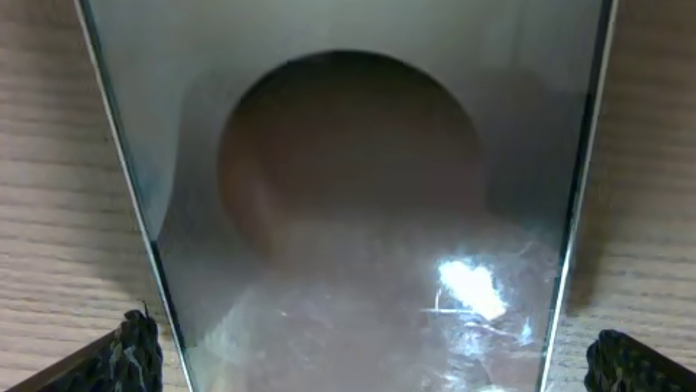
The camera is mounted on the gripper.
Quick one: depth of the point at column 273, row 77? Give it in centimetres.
7.8 cm
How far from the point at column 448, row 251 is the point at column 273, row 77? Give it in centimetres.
4.6 cm
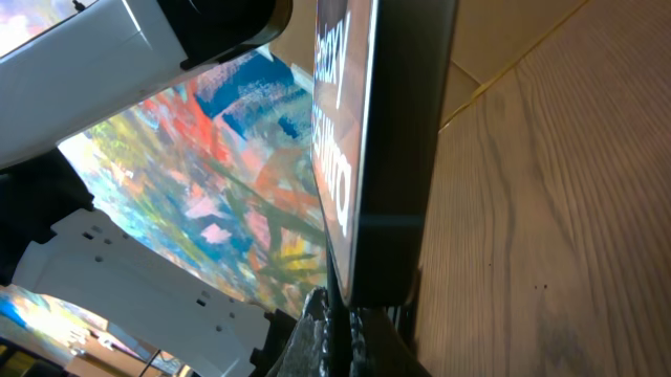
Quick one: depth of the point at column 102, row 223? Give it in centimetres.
29.1 cm
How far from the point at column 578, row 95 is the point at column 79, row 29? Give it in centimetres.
47.7 cm
